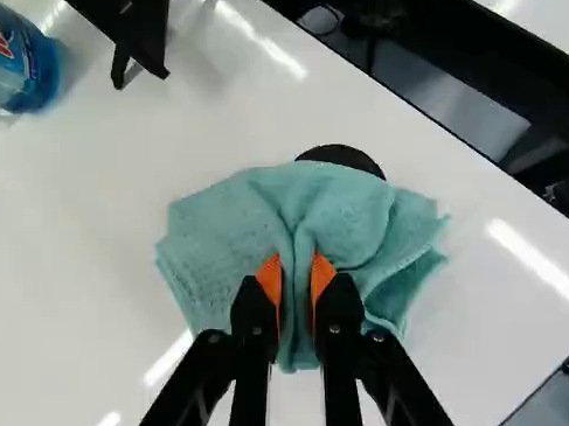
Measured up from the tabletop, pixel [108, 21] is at 9.3 centimeters.
